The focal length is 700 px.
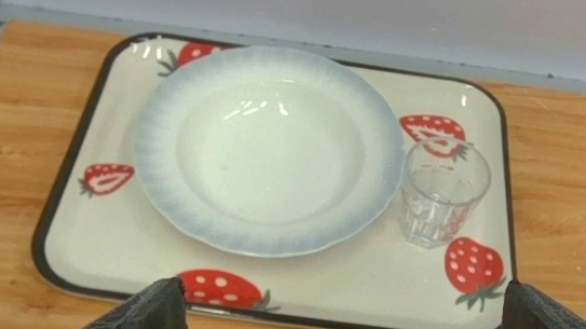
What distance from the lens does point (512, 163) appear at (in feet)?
2.006

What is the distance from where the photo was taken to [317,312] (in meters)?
0.504

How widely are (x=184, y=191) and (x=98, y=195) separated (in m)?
0.076

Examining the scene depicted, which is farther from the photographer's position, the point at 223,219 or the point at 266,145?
the point at 266,145

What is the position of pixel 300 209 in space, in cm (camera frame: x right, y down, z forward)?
(0.7, 3.5, 54.1)

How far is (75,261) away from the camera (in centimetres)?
51.4

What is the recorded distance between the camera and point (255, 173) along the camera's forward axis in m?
0.562

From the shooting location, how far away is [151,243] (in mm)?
529

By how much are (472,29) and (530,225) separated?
0.205m

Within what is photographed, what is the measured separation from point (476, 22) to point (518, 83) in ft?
0.246

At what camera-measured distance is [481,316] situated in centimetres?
50.7

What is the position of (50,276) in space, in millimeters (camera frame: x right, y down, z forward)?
(-168, 79, 497)

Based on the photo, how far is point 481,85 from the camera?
64.4cm

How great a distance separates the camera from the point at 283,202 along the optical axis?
0.545 m

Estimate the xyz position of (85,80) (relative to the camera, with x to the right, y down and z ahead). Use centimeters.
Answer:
(-18.0, -7.3, 63.7)

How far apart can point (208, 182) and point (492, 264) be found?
0.753ft

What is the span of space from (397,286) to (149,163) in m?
0.207

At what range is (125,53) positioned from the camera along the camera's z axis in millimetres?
640

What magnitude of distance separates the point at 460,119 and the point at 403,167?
4.53 inches

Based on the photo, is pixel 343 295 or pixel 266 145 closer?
pixel 343 295

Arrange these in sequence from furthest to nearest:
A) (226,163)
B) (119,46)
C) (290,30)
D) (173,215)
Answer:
(290,30)
(119,46)
(226,163)
(173,215)

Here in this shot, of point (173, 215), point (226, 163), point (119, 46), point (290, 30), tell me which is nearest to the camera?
point (173, 215)

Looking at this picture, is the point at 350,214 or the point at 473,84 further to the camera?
the point at 473,84
